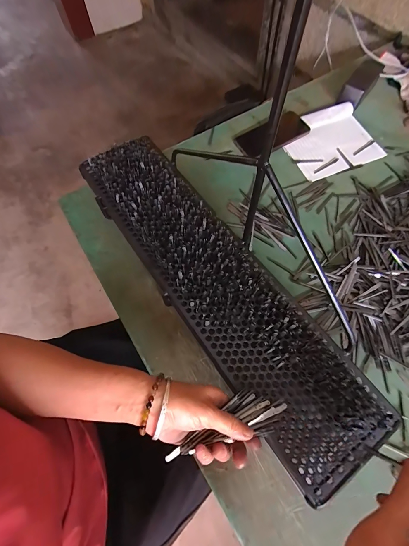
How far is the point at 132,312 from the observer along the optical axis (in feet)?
1.426

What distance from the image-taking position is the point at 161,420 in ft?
0.860

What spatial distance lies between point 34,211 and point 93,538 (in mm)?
1408

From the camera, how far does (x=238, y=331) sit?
356 millimetres

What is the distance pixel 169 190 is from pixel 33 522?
1.345ft

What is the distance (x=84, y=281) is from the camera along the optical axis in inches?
44.14

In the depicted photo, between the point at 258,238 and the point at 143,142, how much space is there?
280 mm

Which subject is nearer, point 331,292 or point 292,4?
point 331,292

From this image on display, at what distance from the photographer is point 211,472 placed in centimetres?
34.8

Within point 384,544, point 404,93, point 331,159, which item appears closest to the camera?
point 384,544

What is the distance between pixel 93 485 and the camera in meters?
0.315

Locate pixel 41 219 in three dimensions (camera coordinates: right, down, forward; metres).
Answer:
(-0.822, -0.269, 1.326)

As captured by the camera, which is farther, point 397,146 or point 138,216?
point 397,146

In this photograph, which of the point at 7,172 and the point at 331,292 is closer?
the point at 331,292

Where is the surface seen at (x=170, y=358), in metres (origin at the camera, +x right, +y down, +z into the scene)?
(-0.051, 0.131, 0.402)

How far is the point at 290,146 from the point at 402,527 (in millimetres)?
612

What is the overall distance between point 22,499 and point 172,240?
309mm

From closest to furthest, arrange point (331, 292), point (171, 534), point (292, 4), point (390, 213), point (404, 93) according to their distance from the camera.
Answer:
point (331, 292) < point (171, 534) < point (390, 213) < point (404, 93) < point (292, 4)

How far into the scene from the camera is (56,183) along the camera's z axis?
1287 mm

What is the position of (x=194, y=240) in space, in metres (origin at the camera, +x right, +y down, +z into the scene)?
(-0.015, -0.049, 0.397)

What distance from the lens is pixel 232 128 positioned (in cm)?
62.0

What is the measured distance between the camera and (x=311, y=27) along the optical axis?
1051 mm

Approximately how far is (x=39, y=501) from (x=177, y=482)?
8.18 inches
